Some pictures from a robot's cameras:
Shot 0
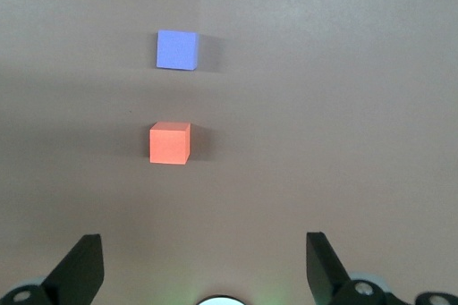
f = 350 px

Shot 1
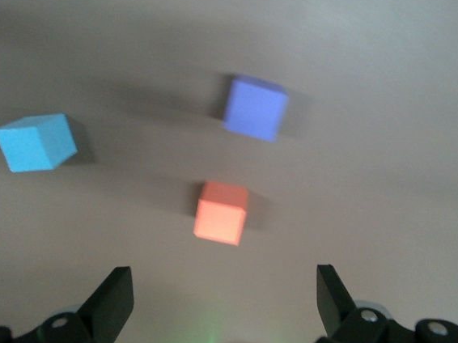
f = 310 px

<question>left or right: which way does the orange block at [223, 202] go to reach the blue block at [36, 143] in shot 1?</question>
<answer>Left</answer>
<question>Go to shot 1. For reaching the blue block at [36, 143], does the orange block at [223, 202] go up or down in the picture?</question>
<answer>Up</answer>
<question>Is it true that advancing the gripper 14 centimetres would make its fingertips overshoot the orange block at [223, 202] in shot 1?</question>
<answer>No</answer>
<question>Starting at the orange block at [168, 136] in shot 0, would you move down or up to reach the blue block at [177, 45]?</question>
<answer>Up</answer>
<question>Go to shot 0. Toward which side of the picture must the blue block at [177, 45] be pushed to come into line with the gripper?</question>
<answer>Right</answer>
